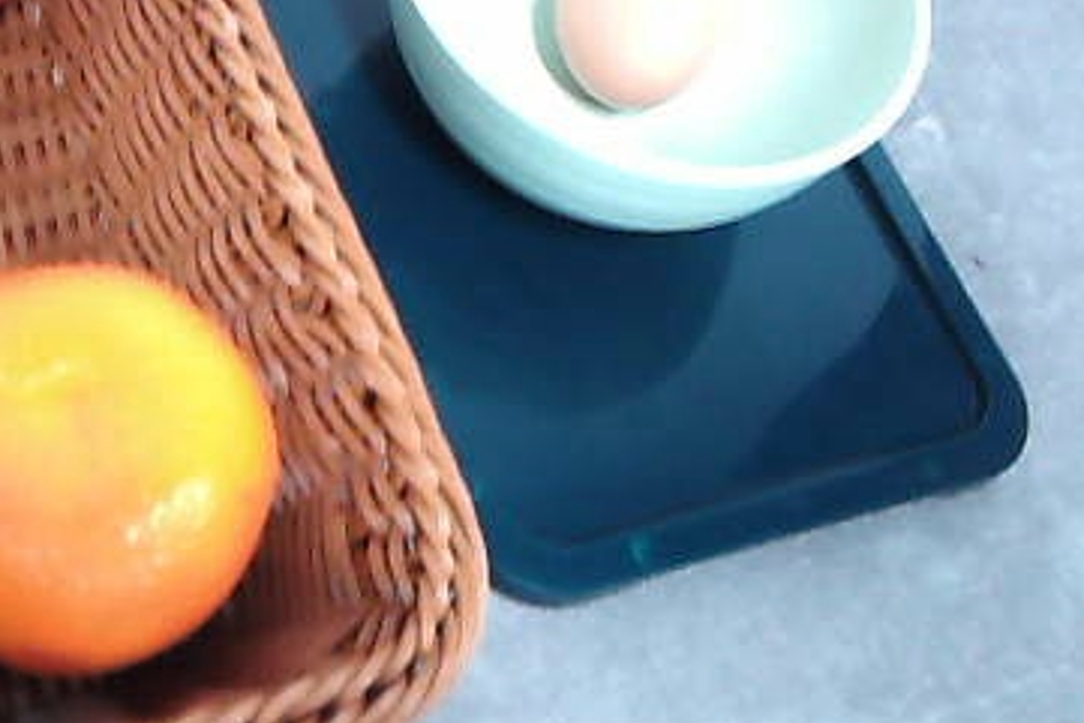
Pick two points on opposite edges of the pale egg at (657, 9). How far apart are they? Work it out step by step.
Physical size ≈ 4.3 cm
Edge pixels: (554, 9), (719, 9)
Size in the image = 719 - 554 = 165 px
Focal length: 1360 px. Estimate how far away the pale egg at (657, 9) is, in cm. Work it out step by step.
Distance = focal length · physical size / size in the image = 1360 · 4.3 / 165 = 35.4 cm
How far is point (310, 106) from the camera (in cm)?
35.7
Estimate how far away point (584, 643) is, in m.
0.31
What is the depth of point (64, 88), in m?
0.33
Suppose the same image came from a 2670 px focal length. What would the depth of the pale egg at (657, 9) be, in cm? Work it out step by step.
Distance = focal length · physical size / size in the image = 2670 · 4.3 / 165 = 69.6 cm
